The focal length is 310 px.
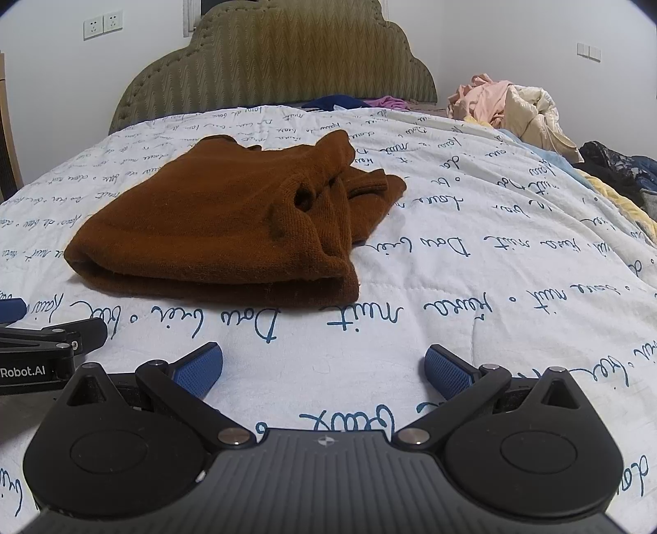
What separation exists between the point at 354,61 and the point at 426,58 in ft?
2.470

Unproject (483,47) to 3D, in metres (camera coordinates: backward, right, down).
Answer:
(-1.462, 1.097, -1.581)

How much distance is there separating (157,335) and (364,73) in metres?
1.832

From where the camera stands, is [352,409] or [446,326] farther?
[446,326]

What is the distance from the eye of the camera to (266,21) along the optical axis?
1016 millimetres

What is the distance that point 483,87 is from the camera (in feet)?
2.744

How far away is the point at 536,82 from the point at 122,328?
7.476 feet

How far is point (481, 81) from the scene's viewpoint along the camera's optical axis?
0.891 meters

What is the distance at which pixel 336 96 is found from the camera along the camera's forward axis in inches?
42.94

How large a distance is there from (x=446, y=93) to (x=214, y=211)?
237.1 cm

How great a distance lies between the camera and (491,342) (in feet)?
0.466

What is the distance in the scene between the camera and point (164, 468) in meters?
0.043

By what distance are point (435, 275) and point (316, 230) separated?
0.082m

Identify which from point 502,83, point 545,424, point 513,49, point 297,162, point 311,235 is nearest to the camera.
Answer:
point 545,424

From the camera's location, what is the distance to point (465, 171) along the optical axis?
33.9cm

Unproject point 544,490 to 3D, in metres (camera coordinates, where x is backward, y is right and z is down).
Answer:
(-0.033, 0.039, 0.038)

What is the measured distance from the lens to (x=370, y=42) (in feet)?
4.554

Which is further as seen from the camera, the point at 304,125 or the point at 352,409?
the point at 304,125

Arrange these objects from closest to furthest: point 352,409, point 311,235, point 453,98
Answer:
point 352,409 → point 311,235 → point 453,98

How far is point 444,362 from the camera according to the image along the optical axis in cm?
10.7

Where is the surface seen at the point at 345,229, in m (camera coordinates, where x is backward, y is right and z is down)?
(-0.180, 0.012, -0.027)

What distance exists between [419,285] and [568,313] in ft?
0.342

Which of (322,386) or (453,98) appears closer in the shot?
(322,386)
